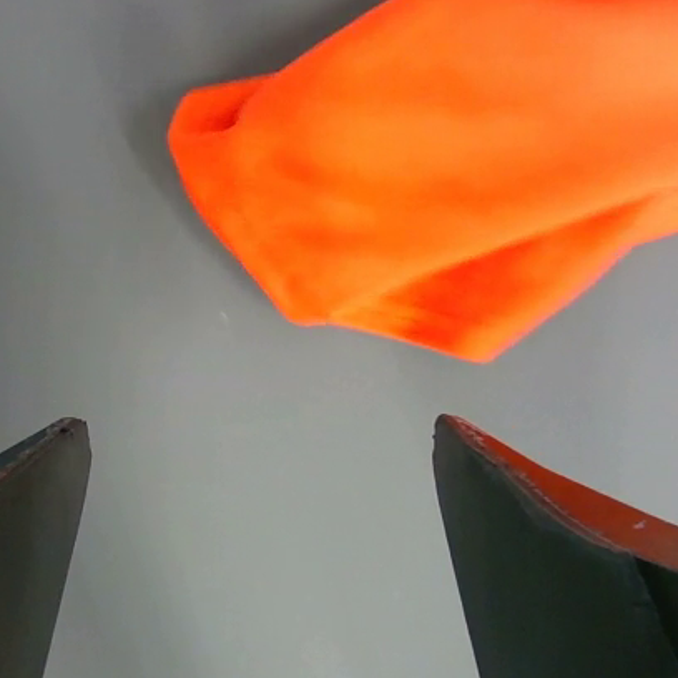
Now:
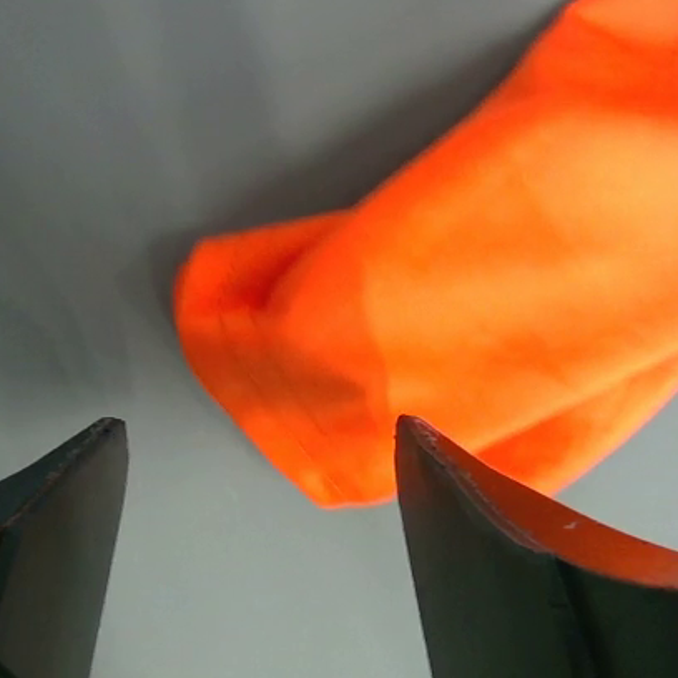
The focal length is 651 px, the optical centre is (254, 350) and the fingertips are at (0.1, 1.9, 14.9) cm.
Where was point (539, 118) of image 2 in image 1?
out of view
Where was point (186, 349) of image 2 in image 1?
[186, 186]
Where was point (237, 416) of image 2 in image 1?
[229, 243]
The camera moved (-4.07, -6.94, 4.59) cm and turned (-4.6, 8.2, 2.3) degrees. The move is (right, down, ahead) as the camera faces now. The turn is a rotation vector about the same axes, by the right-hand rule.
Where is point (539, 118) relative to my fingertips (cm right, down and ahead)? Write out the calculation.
Match in image 1: out of view, so can't triangulate
Estimated depth: about 14.4 cm
Right of the camera = (x - centre x) * depth / focal length = (539 - 254) * 14.4 / 651 = 6.3 cm
Down from the camera = (y - centre y) * depth / focal length = (118 - 350) * 14.4 / 651 = -5.1 cm
Offset = (right, down, depth) - fingertips = (6.3, -5.1, 14.4) - (0.1, 1.9, 14.9) = (6.2, -7.0, -0.5) cm
Between the fingers? no
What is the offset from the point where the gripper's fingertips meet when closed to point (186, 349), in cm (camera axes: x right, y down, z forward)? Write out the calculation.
Match in image 1: (186, 186)
Lens distortion: small
Without the rotation = (186, 186) rotated by (4.6, -8.2, -2.3) degrees = (79, 129)
Shift in y = 129 - 349 = -220 px
Pixels from centre = 129 - 350 = -221 px
Depth = (focal length * move down - pixels from centre * move ahead) / shift = (651 * (-6.94) - (-221) * 4.59) / (-220) = (-4517.94 - (-1014.39)) / (-220) = -3503.55 / (-220) = 15.9 cm
Right of the camera = (x - centre x) * depth / focal length = (186 - 254) * 15.9 / 651 = -1.7 cm
Down from the camera = (y - centre y) * depth / focal length = (349 - 350) * 15.9 / 651 = 0.0 cm
Offset = (right, down, depth) - fingertips = (-1.7, 0.0, 15.9) - (0.1, 1.9, 14.9) = (-1.8, -1.9, 1.0) cm
Between the fingers? no
